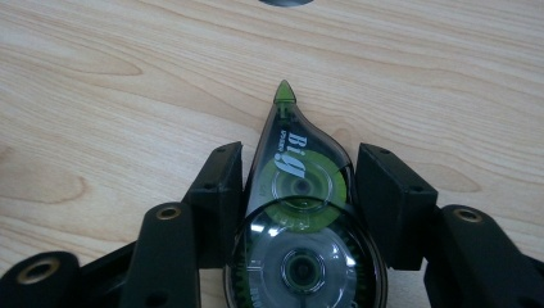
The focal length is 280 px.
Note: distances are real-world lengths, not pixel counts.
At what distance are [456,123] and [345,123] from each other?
50 millimetres

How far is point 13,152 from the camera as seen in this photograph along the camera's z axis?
0.12 m

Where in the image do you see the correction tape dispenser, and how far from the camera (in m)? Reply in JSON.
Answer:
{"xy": [299, 218], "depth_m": 0.080}

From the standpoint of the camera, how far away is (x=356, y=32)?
15.8 cm

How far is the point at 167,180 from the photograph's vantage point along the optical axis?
113 millimetres

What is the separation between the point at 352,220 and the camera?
82mm

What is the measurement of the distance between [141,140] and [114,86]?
0.126 ft

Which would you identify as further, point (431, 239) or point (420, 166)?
point (420, 166)

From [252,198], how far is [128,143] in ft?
0.23

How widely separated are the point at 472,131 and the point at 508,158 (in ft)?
0.06

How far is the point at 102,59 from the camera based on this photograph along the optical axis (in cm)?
14.8

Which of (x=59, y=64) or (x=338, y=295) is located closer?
(x=338, y=295)

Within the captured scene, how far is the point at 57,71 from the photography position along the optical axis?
0.473ft

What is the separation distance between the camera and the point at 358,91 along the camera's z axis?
0.446ft

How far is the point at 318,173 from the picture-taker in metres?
0.09

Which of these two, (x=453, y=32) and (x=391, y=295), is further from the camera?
(x=453, y=32)

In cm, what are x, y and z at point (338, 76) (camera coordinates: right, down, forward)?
(3.4, -3.9, 14.1)

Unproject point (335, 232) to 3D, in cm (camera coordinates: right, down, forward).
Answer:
(1.8, 2.2, 7.9)
